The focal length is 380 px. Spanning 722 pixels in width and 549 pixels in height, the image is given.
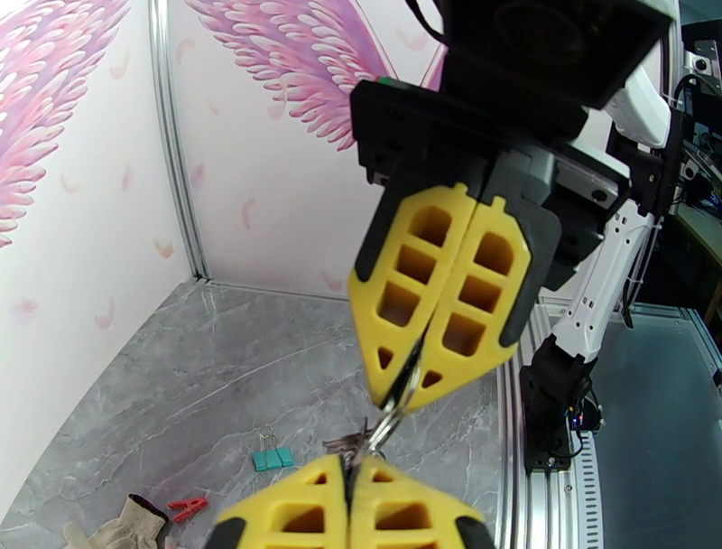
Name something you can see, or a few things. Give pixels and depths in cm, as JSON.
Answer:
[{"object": "red clothes peg", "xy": [188, 506], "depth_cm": 38.3}]

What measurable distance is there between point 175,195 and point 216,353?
16.16 inches

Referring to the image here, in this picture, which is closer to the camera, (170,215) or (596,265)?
(596,265)

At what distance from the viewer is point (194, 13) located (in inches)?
23.06

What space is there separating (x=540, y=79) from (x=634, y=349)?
0.750 metres

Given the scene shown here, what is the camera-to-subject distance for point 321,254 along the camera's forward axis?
0.821 metres

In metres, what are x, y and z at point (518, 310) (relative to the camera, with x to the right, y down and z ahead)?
(0.045, 0.008, 0.097)

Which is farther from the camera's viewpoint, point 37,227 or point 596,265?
point 37,227

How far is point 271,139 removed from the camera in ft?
2.339

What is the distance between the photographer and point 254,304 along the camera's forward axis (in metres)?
0.774

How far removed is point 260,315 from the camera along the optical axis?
741 millimetres

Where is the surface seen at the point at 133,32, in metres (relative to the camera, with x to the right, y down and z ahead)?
(-0.467, -0.528, 0.547)

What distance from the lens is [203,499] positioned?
0.396 metres

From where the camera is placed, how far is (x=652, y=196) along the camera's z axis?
29.2cm

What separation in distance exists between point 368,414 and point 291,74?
610mm

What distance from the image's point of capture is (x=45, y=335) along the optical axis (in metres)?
0.474

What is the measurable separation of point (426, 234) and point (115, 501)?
0.555 m

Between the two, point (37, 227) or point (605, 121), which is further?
point (605, 121)
